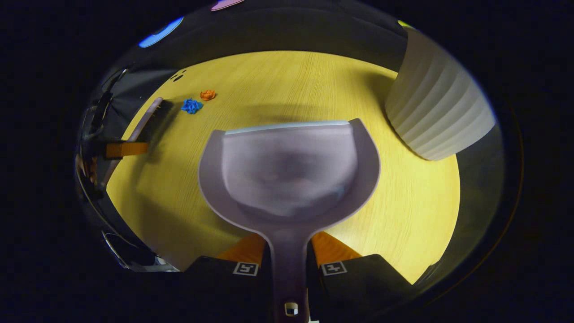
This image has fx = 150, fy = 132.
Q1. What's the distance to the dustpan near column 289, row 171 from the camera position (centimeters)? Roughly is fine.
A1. ~16 cm

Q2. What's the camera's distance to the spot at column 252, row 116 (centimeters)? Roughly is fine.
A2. ~23 cm

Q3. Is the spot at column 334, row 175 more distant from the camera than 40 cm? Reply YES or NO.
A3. NO

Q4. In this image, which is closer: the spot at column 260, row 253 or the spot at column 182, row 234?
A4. the spot at column 260, row 253

